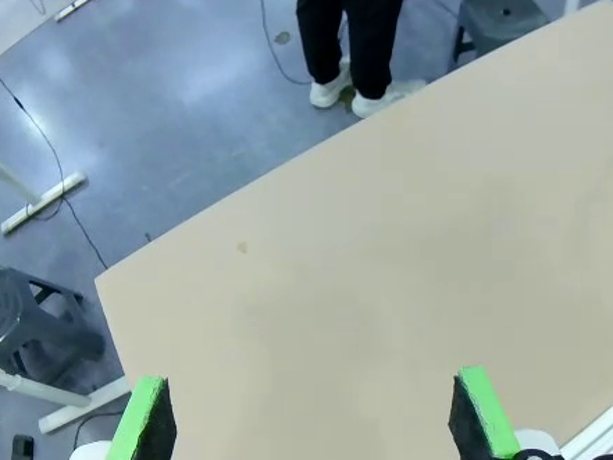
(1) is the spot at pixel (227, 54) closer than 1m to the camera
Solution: no
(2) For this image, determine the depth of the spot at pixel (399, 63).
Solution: 2.066m
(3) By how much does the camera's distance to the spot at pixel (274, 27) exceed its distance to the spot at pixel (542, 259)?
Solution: 1.653m
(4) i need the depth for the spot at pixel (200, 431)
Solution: 0.672m
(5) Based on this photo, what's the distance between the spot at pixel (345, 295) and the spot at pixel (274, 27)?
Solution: 1.955m
